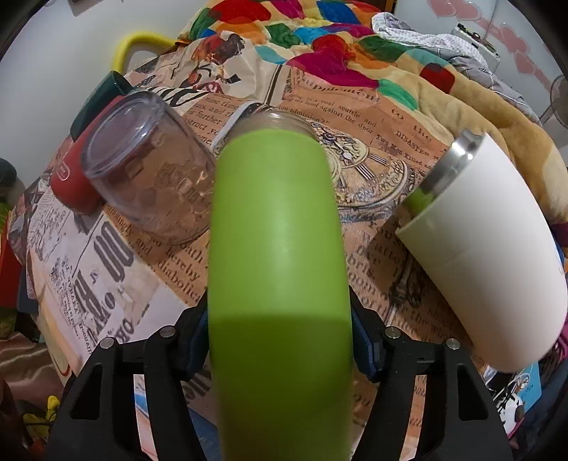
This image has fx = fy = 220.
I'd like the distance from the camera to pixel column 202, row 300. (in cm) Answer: Looks like 9.7 centimetres.
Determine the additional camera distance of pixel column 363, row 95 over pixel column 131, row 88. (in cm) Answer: The gap is 9.6 centimetres.
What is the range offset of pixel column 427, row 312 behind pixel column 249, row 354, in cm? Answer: By about 4.7 centimetres.
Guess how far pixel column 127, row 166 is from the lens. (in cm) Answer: The depth is 7.7 centimetres.
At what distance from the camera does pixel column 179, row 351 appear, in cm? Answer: Estimated at 6.8 centimetres.
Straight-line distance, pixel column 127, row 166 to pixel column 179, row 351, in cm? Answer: My estimate is 8.0 centimetres.
